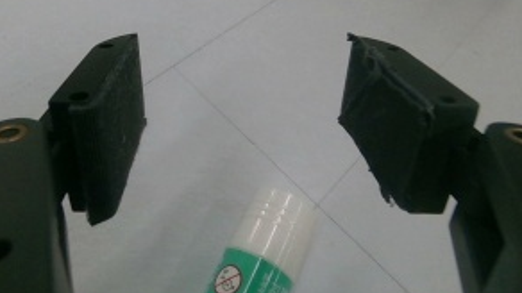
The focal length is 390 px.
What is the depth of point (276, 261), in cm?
12.4
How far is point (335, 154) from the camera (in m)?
0.177
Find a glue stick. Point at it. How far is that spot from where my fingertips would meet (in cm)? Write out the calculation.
Where the fingertips would meet: pixel (235, 85), depth: about 10.8 cm
Glue stick: pixel (252, 279), depth: about 12.0 cm
Ahead = object depth - fingertip depth = 12.0 - 10.8 = 1.2 cm
Right of the fingertips: about 0.6 cm
Down from the fingertips: about 6.0 cm
Total distance = sqrt(ahead^2 + right^2 + down^2) = sqrt(1.2^2 + 0.6^2 + 6.0^2) = 6.1 cm
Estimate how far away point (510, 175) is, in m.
0.063
